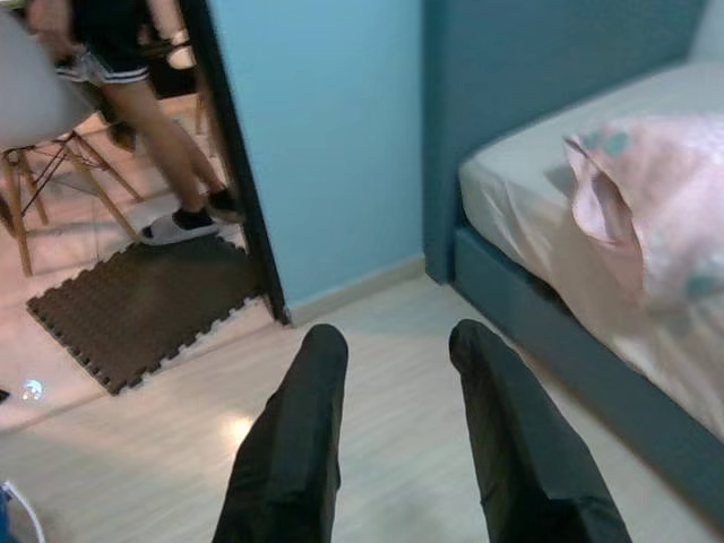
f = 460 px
Depth-wise, the point at x=265, y=127 or the point at x=427, y=259: which comes first?
Of the two, the point at x=265, y=127 and the point at x=427, y=259, the one nearest the camera is the point at x=265, y=127.
I'd like to know the distance between the point at x=565, y=428 and the point at x=427, y=259.
In the real scene, the point at x=565, y=428 and the point at x=427, y=259 are separated by 46.7 inches, point to point.
Say how far the point at x=43, y=26 is from the point at x=180, y=343.
The segment joining the point at x=43, y=26 and the point at x=180, y=343 has a length of 30.9 inches.
please estimate depth for the point at x=312, y=108
Looking through the camera, the point at x=312, y=108 is about 35.6 inches away.
Work out which of the point at x=43, y=26 and the point at x=582, y=153 is closer to the camera.
Of the point at x=43, y=26 and the point at x=582, y=153, the lower depth value goes to the point at x=582, y=153.
